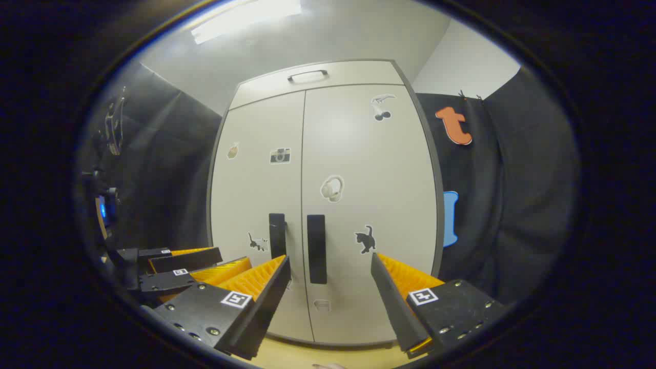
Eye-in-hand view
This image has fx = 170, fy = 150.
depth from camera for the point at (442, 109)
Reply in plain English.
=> Its depth is about 0.603 m.
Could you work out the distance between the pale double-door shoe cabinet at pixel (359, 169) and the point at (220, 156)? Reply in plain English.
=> It comes to 0.338 m.
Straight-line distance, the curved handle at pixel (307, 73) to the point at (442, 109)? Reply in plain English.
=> About 0.703 m.
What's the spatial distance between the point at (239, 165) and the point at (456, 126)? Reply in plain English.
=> Just about 0.886 m.
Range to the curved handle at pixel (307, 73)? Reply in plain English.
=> About 0.347 m.
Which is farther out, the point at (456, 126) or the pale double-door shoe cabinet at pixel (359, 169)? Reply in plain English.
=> The point at (456, 126) is further.
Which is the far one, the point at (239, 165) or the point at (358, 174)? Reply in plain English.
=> The point at (239, 165) lies farther out.
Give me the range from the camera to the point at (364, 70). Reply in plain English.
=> Close to 0.318 m.
